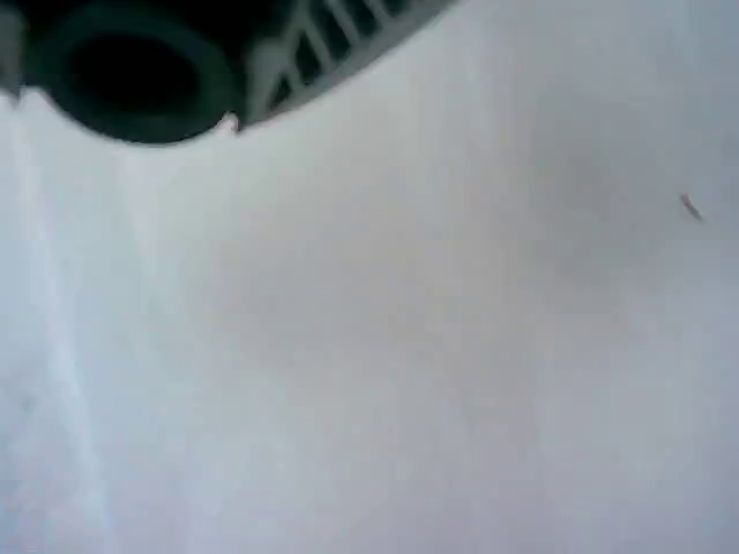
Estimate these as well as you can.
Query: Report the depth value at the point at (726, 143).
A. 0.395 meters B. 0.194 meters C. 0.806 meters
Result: B.
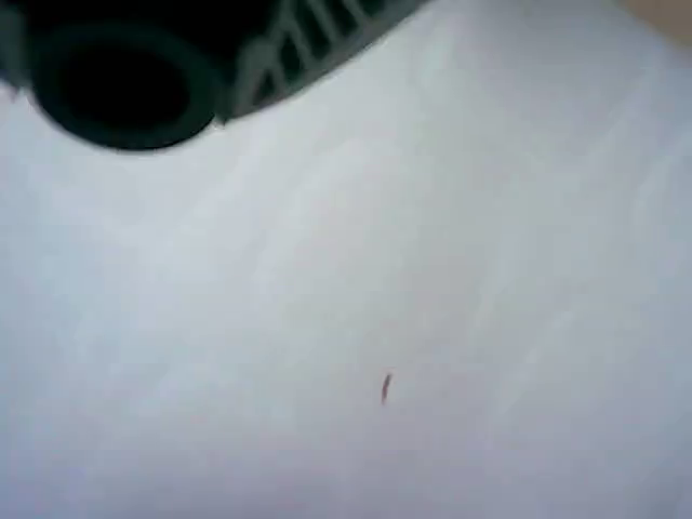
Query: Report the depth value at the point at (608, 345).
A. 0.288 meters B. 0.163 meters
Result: A.
